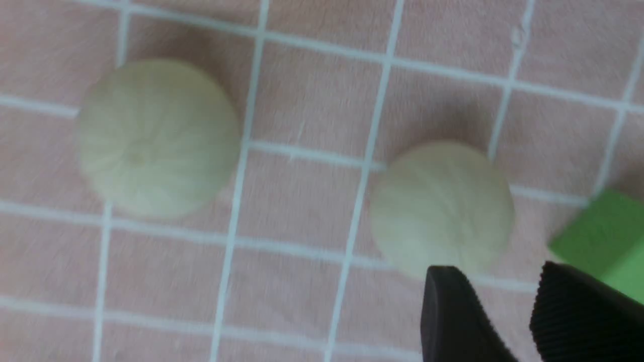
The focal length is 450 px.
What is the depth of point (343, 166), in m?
0.175
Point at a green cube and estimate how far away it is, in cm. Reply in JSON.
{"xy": [597, 245], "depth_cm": 17.9}
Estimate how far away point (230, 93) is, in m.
0.169
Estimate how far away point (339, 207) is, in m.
0.177
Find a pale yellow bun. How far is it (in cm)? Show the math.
Location: (157, 122)
Edges: (77, 142), (239, 135)
Apparent size = √((239 - 77)² + (142 - 135)²) = 162 px
Actual size ≈ 6.0 cm
Depth = focal length × actual size / apparent size = 450 × 6.0 / 162 = 16.7 cm
